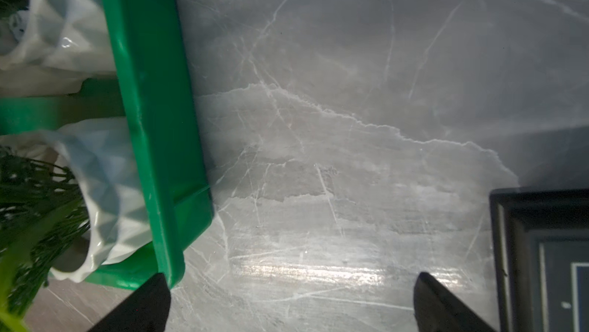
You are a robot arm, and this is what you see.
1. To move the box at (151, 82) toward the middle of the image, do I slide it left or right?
right
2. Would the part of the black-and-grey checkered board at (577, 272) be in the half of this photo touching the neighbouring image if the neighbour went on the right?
yes
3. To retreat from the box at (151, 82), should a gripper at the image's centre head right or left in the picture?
right
